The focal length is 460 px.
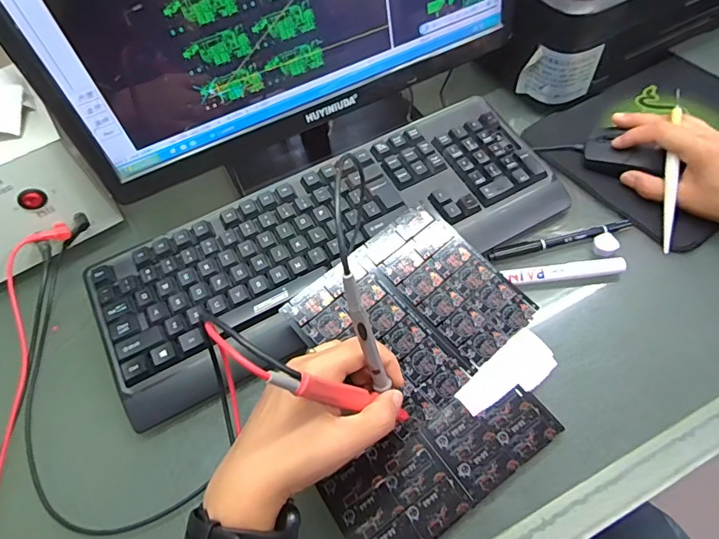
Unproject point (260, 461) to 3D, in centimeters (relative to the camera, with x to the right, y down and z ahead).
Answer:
(-5.8, 11.4, 27.5)

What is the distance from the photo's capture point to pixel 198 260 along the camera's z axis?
1.371 feet

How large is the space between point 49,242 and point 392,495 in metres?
0.387

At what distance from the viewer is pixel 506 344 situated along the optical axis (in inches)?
15.06

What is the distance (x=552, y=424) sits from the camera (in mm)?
345

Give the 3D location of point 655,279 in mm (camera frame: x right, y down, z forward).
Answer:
(265, 9, 416)

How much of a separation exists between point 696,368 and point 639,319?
5.4 centimetres

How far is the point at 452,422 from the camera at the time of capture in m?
0.351

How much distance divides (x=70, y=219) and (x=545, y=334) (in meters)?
0.456

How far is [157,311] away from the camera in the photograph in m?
0.398

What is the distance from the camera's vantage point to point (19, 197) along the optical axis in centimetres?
41.3

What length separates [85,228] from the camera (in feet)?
1.504

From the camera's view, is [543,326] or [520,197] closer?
[543,326]

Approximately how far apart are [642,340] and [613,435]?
3.48 inches

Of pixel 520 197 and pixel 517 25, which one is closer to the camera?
pixel 520 197

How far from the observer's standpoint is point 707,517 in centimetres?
54.7

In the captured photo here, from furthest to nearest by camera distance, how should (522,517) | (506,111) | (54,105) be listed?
(506,111), (54,105), (522,517)

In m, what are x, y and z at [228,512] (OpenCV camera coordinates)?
(-0.074, 0.137, 0.261)

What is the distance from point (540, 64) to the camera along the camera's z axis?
19.71 inches

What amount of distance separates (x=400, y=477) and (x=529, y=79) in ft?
1.447

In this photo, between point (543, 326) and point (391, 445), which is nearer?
point (391, 445)

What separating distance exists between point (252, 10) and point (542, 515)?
44.4 centimetres

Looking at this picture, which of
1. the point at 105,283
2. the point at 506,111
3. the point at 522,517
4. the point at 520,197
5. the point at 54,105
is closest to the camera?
the point at 522,517
